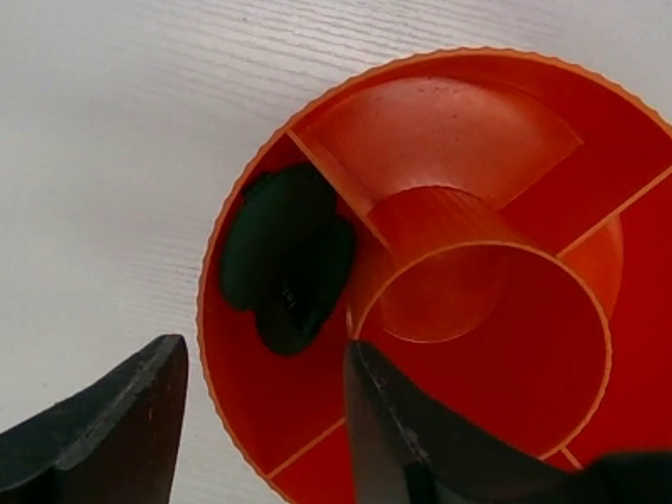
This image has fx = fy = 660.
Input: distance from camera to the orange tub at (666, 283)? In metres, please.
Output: about 0.205 meters
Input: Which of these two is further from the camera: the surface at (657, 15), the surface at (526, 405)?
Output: the surface at (657, 15)
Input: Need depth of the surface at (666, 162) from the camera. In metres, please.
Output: about 0.176 meters
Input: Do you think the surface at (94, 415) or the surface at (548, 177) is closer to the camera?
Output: the surface at (94, 415)
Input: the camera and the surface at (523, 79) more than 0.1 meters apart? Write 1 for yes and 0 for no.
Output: 1
